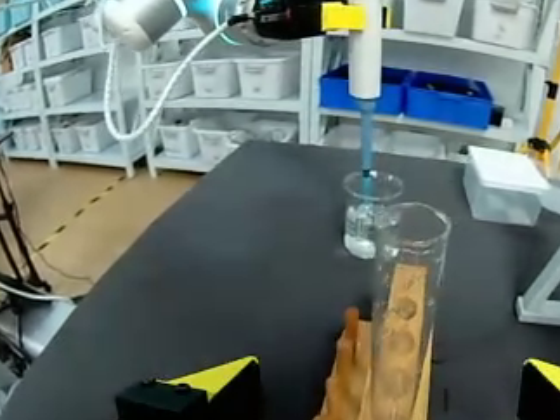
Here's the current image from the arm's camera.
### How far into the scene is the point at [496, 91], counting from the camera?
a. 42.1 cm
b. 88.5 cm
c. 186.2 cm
c. 186.2 cm

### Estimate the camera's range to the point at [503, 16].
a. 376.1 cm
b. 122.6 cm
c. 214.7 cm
b. 122.6 cm

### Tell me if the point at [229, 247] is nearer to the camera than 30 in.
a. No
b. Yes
b. Yes

